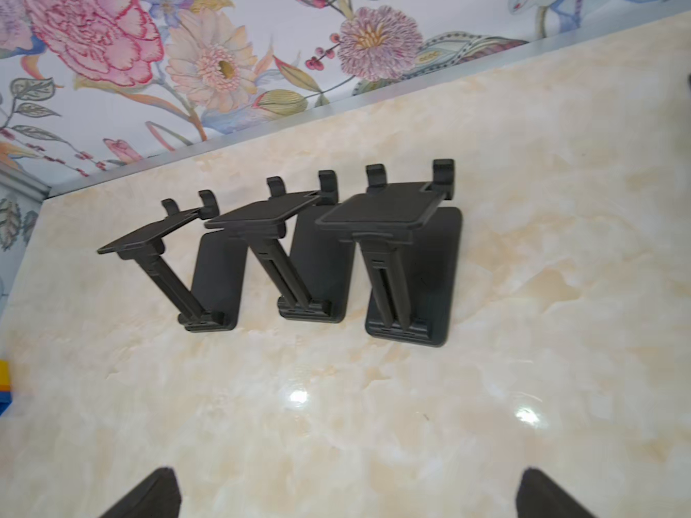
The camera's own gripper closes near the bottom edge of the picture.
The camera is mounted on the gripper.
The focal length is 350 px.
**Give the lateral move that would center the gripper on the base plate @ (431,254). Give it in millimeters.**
68 mm right

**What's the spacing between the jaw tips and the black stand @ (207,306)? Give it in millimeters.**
342 mm

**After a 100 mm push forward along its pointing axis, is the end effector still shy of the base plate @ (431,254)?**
yep

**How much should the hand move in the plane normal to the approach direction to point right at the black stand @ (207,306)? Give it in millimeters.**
164 mm left, 96 mm down

